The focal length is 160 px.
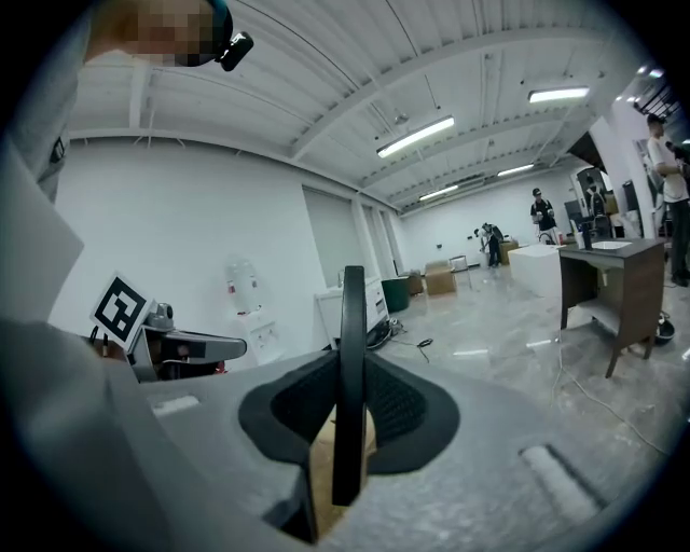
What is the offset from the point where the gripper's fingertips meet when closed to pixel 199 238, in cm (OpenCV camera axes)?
(-131.9, -35.1, 103.8)

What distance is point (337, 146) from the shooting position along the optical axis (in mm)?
2185

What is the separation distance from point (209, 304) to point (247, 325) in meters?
0.407

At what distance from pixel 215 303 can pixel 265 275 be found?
57.9cm

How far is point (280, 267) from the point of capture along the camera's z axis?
178.5 cm

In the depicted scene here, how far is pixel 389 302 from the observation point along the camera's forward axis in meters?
2.968

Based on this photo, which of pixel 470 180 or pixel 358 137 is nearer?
pixel 358 137

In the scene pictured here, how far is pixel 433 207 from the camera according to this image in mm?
4927

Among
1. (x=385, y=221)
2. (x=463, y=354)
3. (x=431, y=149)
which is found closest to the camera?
(x=463, y=354)

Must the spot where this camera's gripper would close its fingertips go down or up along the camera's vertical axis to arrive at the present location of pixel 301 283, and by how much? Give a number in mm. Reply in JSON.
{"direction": "down", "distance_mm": 82}

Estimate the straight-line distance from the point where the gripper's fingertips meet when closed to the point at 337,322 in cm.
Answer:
195.6

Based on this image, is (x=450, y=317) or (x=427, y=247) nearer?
(x=450, y=317)

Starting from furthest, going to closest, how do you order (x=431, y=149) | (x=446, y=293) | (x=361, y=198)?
(x=361, y=198)
(x=446, y=293)
(x=431, y=149)

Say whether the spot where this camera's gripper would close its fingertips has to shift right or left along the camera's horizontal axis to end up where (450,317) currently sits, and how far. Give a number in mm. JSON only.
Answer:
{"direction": "right", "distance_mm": 1458}

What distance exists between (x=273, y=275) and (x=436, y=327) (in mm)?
2114

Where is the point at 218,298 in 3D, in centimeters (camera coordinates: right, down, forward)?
(-114.5, 22.8, 120.3)

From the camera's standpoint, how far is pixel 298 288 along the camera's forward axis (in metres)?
1.926

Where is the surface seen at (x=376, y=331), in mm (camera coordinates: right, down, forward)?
(381, 806, 2124)

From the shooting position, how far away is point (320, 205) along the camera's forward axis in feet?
9.044

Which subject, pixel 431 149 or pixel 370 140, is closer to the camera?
pixel 370 140

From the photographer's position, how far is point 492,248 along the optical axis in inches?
152.74

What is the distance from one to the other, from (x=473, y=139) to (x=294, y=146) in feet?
10.087

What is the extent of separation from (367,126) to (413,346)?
2.979 metres

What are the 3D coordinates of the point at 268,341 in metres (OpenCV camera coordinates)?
(-0.684, 0.593, 1.259)

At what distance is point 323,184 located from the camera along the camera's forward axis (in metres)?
2.750

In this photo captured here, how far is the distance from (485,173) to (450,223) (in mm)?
1980

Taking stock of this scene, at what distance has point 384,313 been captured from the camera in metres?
2.546
